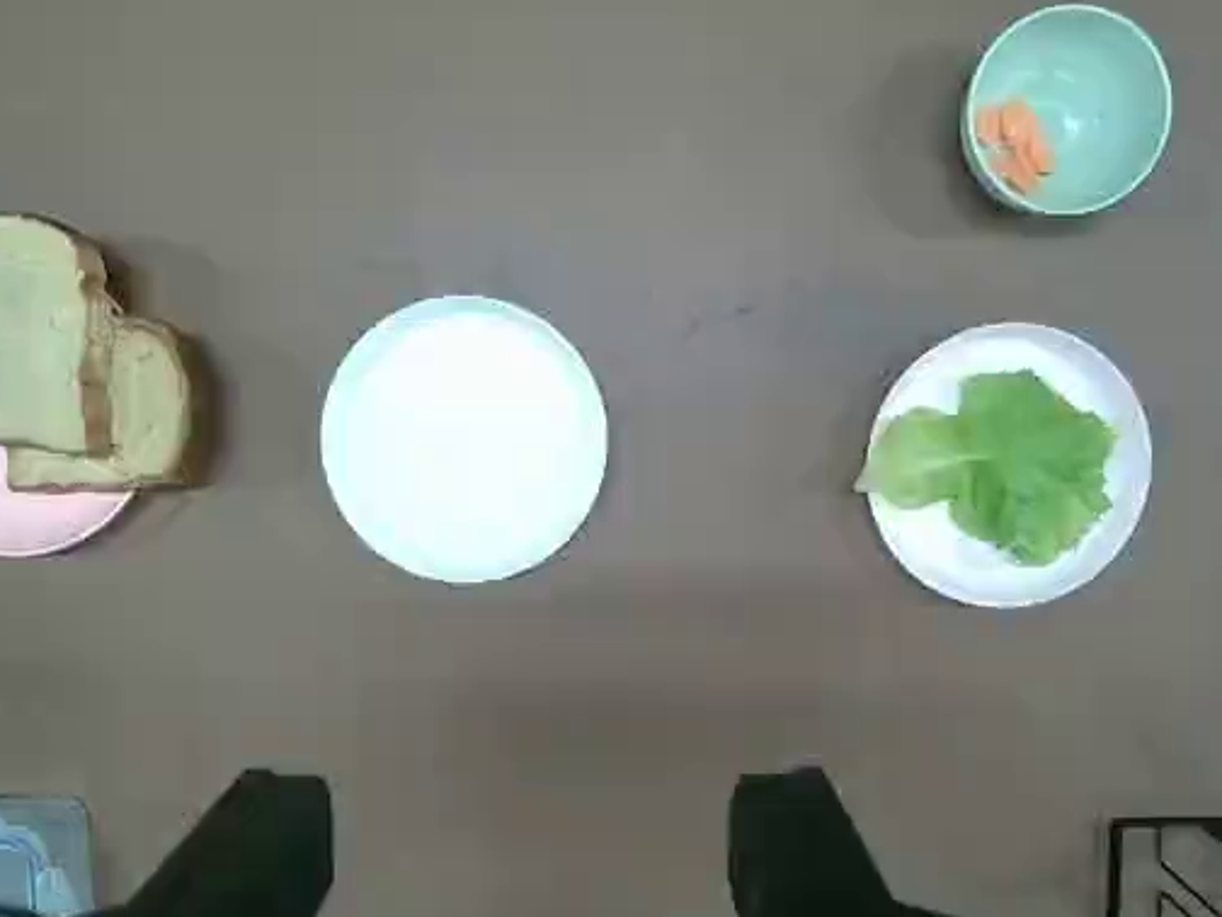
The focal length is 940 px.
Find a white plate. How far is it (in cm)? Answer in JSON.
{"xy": [461, 423], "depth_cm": 61.5}
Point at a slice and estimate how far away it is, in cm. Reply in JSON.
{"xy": [149, 386], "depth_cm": 57.2}
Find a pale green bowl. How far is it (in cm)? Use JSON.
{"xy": [1092, 76], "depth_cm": 56.6}
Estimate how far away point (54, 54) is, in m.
0.603
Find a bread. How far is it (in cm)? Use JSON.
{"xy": [32, 314], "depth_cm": 56.8}
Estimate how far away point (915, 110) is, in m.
0.598
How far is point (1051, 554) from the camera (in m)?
0.602
